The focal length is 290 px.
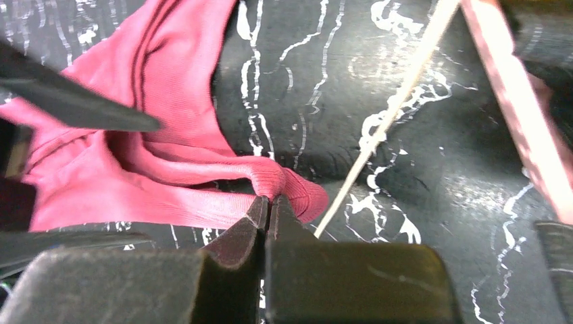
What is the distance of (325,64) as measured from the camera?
0.198 m

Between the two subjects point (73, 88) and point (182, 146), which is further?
point (182, 146)

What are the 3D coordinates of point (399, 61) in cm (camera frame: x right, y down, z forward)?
(6.9, -6.4, 17.8)

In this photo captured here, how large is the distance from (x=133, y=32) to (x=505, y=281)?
33.2 cm

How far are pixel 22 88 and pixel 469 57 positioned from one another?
248mm

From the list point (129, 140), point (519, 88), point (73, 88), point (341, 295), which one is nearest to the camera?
point (341, 295)

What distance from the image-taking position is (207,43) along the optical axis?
0.756ft

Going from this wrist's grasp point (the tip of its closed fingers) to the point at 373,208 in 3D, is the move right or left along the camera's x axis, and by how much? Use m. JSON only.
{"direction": "right", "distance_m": 0.068}

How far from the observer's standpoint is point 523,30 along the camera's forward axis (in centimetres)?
8.5

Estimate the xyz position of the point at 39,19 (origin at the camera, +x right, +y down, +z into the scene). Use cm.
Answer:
(-27.2, -16.1, 31.9)

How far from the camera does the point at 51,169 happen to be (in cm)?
33.8

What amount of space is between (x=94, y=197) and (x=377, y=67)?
295mm

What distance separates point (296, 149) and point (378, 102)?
68mm

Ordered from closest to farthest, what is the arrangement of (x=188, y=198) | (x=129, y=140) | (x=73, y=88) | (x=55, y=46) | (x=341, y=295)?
(x=341, y=295) < (x=73, y=88) < (x=188, y=198) < (x=129, y=140) < (x=55, y=46)

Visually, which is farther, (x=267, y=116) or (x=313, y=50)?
(x=267, y=116)

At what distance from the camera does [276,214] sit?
0.110 metres

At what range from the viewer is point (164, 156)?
26.1 cm

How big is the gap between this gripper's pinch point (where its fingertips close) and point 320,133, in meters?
0.079

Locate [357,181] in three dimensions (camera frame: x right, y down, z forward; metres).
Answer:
(0.049, 0.011, 0.206)

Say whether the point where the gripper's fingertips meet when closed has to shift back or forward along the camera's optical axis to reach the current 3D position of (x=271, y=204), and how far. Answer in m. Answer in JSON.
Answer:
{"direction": "back", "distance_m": 0.024}

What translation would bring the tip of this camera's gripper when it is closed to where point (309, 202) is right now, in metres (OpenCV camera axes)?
(0.021, 0.005, 0.028)

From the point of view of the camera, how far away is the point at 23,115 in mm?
344

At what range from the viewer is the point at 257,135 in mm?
233

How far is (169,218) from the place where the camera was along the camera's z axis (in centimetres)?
24.1

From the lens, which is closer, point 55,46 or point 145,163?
point 145,163

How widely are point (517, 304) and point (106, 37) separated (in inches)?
15.53

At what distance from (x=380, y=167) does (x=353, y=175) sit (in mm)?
19
